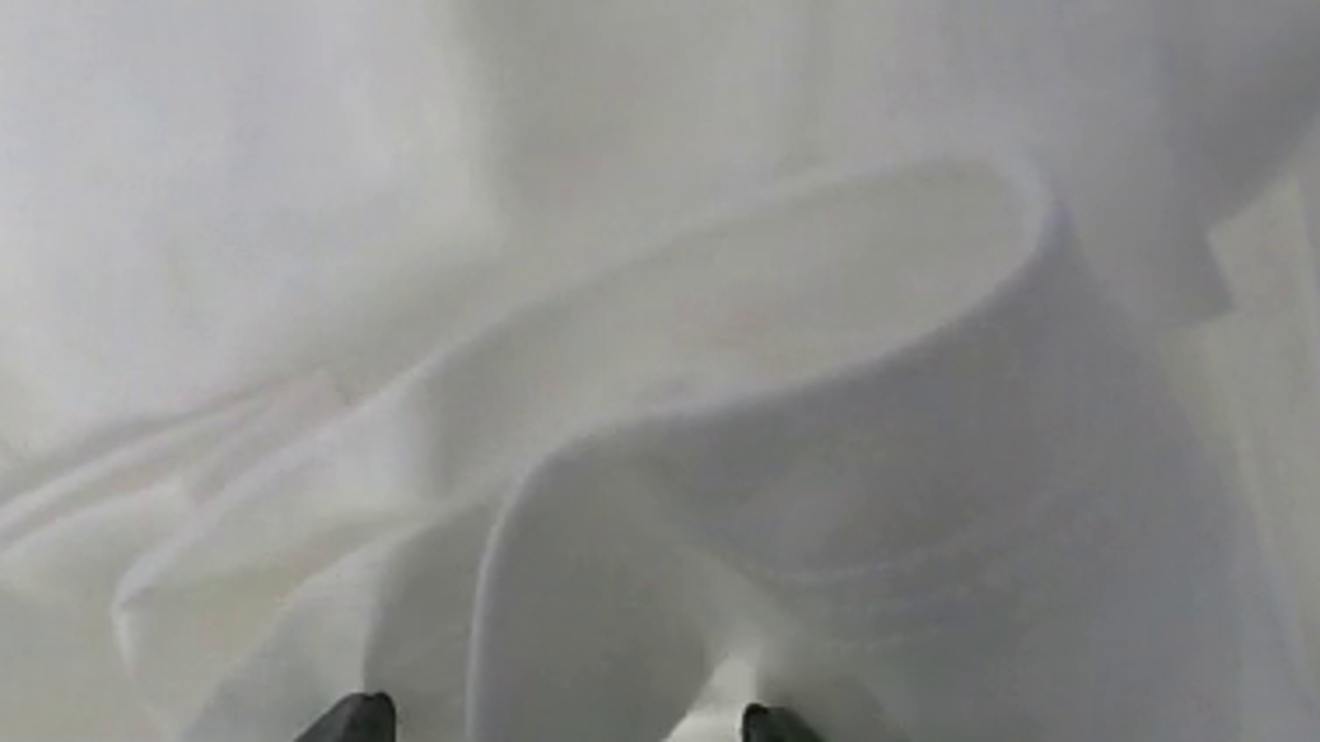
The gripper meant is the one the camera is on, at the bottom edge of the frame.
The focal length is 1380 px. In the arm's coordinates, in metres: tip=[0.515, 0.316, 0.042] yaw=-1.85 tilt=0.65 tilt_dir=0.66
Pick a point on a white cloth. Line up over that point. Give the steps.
White cloth: at (526, 222)
Going straight down, the gripper lands at: (557, 739)
Offset right in the picture ≈ -0.014 m
Offset up in the picture ≈ 0.051 m
Picture right, in the arm's axes = (cos(yaw), sin(yaw)) = (cos(-1.85), sin(-1.85)) = (-0.276, -0.961)
Picture up, in the arm's axes = (-sin(yaw), cos(yaw)) = (0.961, -0.276)
Move = offset right × picture right + offset up × picture up = -0.014 × (-0.276, -0.961) + 0.051 × (0.961, -0.276) = (0.053, -0.001) m
New position = tip + move = (0.515, 0.316) + (0.053, -0.001) = (0.568, 0.315) m
Length of the move = √(0.053² + (-0.001)²) = 0.053 m
Lined up to begin with (within 0.02 m)? 0.053 ≥ 0.02, so no
